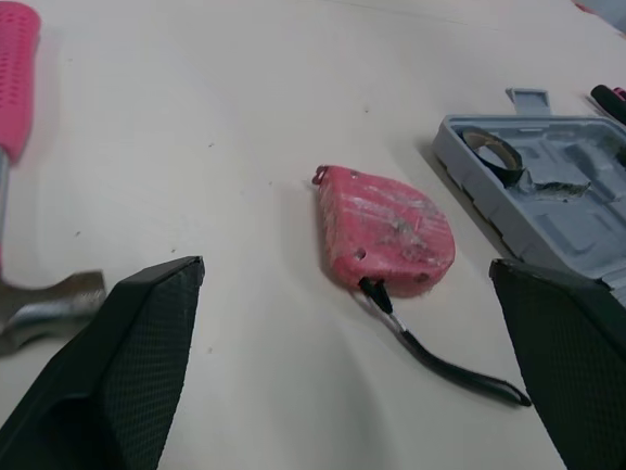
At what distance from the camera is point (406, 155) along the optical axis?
0.239 metres

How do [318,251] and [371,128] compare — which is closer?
[318,251]

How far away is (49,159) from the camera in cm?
16.1

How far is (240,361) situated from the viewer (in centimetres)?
13.4

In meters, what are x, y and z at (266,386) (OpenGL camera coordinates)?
(-0.014, -0.047, -0.131)

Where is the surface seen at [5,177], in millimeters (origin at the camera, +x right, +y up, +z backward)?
(-106, 20, -144)

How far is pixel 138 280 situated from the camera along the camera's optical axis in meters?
0.077

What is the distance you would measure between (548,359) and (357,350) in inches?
3.11

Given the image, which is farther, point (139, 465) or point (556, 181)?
point (556, 181)

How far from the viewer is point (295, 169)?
0.662ft

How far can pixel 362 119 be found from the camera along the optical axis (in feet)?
0.812

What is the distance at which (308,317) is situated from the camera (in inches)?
6.02

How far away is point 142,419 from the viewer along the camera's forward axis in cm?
6.8

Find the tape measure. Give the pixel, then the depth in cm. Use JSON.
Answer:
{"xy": [385, 238], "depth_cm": 16.9}

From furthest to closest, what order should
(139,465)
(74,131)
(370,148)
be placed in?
(370,148) > (74,131) > (139,465)

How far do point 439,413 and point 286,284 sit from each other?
69 millimetres

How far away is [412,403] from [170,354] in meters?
0.093

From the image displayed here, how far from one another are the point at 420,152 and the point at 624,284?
12.0cm
